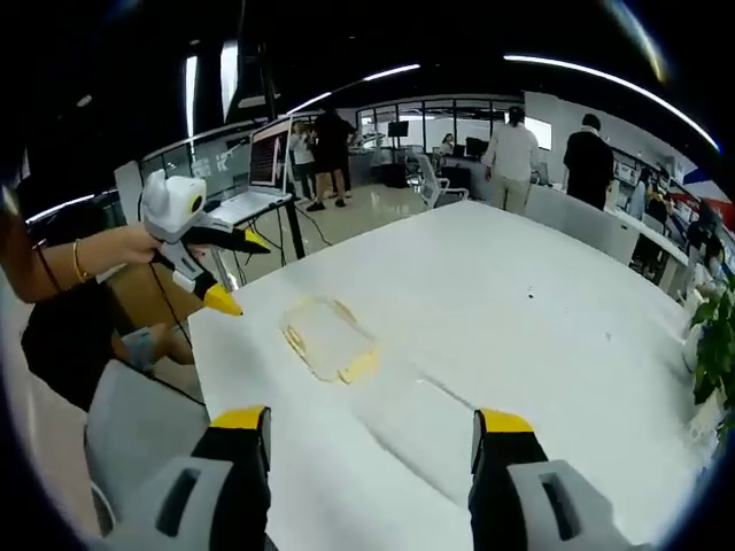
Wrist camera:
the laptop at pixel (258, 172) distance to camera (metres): 0.680
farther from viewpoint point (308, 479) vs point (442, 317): point (442, 317)
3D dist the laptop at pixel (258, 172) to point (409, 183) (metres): 4.309
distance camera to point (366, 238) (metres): 0.693
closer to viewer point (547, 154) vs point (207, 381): point (207, 381)
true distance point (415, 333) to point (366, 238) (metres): 0.395
